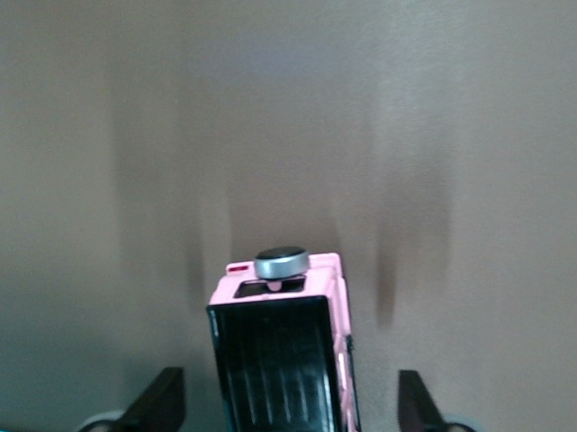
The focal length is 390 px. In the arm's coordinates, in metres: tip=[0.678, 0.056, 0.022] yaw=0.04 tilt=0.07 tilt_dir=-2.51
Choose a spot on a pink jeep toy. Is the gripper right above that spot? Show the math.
Pink jeep toy: at (284, 377)
Spot straight below the gripper: (295, 379)
Offset right in the picture ≈ 0.001 m
Offset up in the picture ≈ 0.019 m
Picture right, in the arm's axes = (cos(yaw), sin(yaw)) = (cos(0.04), sin(0.04)) = (0.999, 0.040)
Picture up, in the arm's axes = (-sin(yaw), cos(yaw)) = (-0.040, 0.999)
Move = offset right × picture right + offset up × picture up = 0.001 × (0.999, 0.040) + 0.019 × (-0.040, 0.999) = (0.000, 0.019) m
Target = tip + move = (0.678, 0.056) + (0.000, 0.019) = (0.678, 0.075) m
Length of the move = √(0.000² + 0.019²) = 0.019 m
Lined up (within 0.02 m)? 0.019 < 0.02, so yes
